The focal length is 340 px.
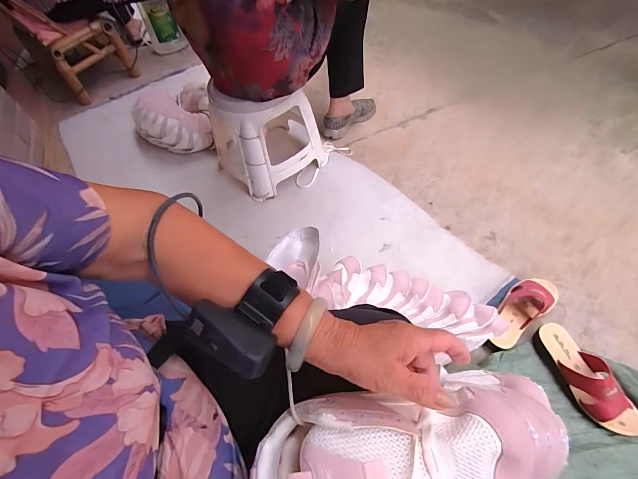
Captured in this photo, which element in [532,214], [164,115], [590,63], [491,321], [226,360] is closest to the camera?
[226,360]

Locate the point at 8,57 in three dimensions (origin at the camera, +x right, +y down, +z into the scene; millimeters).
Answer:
(-1168, -686, 1250)

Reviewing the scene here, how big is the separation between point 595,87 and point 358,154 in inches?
37.90

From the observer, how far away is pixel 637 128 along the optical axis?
3.752ft

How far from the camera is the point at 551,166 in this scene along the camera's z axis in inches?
41.96

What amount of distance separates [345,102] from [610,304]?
3.003 feet

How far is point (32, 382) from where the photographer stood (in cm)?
17.3

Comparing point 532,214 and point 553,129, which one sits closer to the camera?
point 532,214

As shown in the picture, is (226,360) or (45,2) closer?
(226,360)

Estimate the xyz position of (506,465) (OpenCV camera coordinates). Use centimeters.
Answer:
(15.5, 18.7, 28.7)

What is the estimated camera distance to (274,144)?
1.291 meters

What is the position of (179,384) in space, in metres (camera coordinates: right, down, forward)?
(-0.133, 0.138, 0.322)

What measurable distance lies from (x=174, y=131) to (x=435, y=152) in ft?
2.817

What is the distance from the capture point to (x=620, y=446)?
65.5 centimetres

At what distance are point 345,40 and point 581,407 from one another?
1.070 m

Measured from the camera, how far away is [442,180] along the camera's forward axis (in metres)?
1.073

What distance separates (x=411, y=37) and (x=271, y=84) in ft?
3.471

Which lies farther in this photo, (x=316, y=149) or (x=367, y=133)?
(x=367, y=133)

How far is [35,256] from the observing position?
20.7cm

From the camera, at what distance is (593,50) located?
1.464 meters

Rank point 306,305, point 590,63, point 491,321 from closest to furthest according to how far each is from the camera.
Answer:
point 306,305 → point 491,321 → point 590,63

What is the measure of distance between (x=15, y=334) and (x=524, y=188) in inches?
45.32

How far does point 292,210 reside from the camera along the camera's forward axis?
1.026 m
